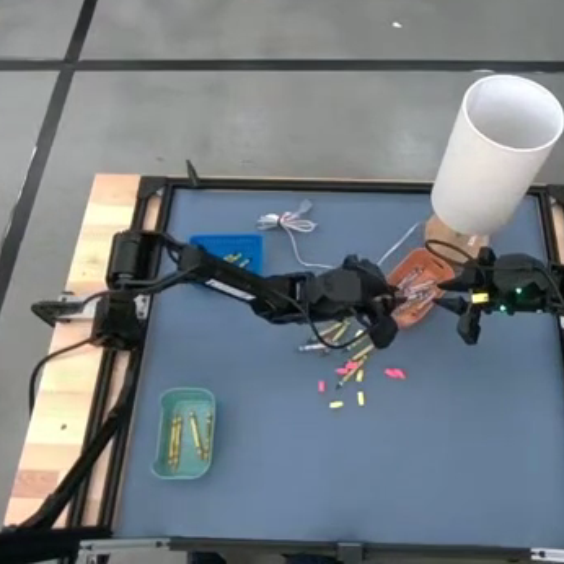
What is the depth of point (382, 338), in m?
0.89
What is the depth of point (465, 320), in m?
0.87
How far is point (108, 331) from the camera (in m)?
0.91
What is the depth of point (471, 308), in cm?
90.4
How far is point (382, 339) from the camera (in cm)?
89.6
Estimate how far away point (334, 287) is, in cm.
81.8
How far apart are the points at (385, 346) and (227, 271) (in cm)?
31.4
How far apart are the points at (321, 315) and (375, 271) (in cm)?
11.9
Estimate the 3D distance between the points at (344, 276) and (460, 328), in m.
0.22
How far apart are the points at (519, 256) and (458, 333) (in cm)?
16.6
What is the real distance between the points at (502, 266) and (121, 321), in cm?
64.8
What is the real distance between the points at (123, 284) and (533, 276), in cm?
59.1
